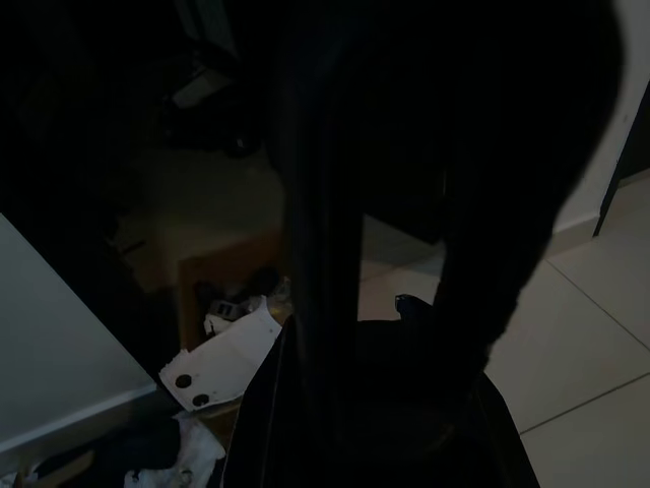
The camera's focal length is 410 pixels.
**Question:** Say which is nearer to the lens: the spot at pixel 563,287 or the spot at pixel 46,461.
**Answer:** spot at pixel 46,461

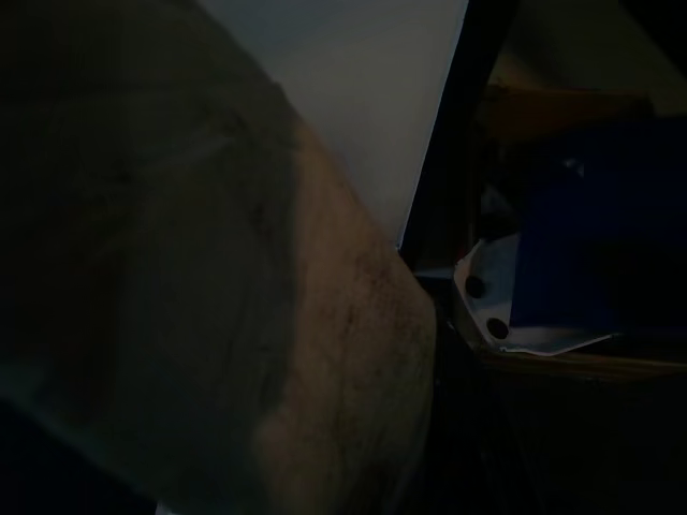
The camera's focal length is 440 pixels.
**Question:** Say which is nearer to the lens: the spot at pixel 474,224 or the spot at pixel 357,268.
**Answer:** spot at pixel 357,268

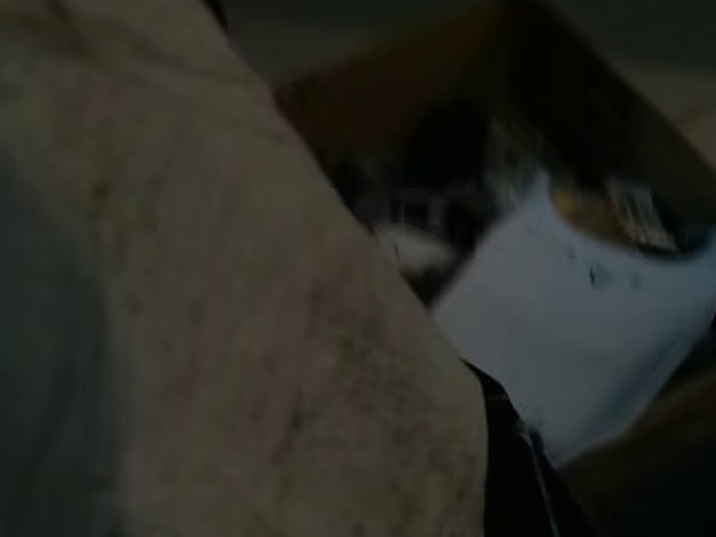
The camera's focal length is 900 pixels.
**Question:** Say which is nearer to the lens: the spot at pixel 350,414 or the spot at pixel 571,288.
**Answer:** spot at pixel 350,414

